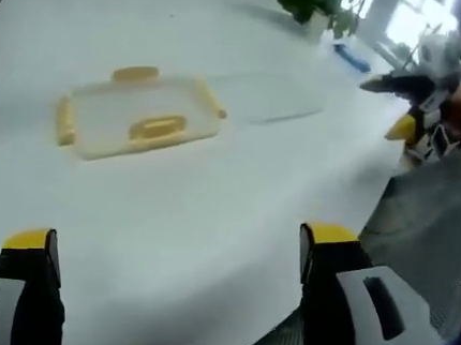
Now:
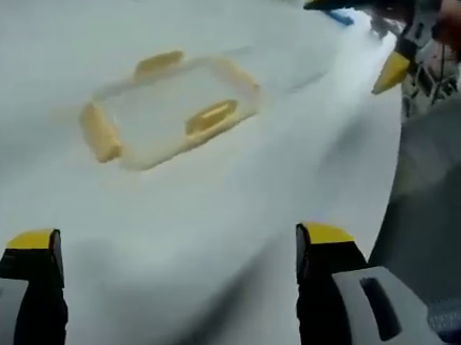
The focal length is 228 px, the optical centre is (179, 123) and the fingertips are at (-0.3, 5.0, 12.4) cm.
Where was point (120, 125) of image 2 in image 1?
[81, 118]
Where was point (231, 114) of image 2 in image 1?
[181, 130]
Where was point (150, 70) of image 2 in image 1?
[127, 79]
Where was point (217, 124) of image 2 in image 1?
[164, 136]
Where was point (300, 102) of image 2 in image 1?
[267, 135]
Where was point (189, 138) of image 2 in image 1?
[131, 142]
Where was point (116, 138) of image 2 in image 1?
[73, 129]
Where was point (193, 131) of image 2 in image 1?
[136, 136]
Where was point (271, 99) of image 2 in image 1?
[235, 126]
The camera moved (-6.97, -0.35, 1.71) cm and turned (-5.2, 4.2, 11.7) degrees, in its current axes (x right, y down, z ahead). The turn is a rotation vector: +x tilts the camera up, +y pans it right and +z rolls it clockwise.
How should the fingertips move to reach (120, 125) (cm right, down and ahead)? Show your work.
In image 1: (81, 118)
Lens distortion: too large to triangulate
Depth by eye: about 22.3 cm
Right of the camera: about -6.0 cm
Down from the camera: about 0.2 cm
From the fingertips = (right, down, depth) - fingertips = (-6.0, 0.2, 22.3) - (-0.3, 5.0, 12.4) = (-5.7, -4.8, 9.9) cm
Between the fingers? no
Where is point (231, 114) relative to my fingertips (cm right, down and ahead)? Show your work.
In image 1: (181, 130)
Lens distortion: small
Without the rotation = (181, 130) rotated by (5.2, -4.2, -11.7) degrees = (164, 111)
Shift in x = 164 - 231 = -67 px
Pixels from centre = 164 - 179 = -15 px
Depth = (focal length * move right - pixels from centre * move ahead) / shift = (228 * (-6.97) - (-15) * 1.71) / (-67) = (-1589.16 - (-25.65)) / (-67) = -1563.51 / (-67) = 23.3 cm
Right of the camera = (x - centre x) * depth / focal length = (231 - 179) * 23.3 / 228 = 5.3 cm
Down from the camera = (y - centre y) * depth / focal length = (114 - 123) * 23.3 / 228 = -0.9 cm
From the fingertips = (right, down, depth) - fingertips = (5.3, -0.9, 23.3) - (-0.3, 5.0, 12.4) = (5.6, -5.9, 10.9) cm
Between the fingers? no
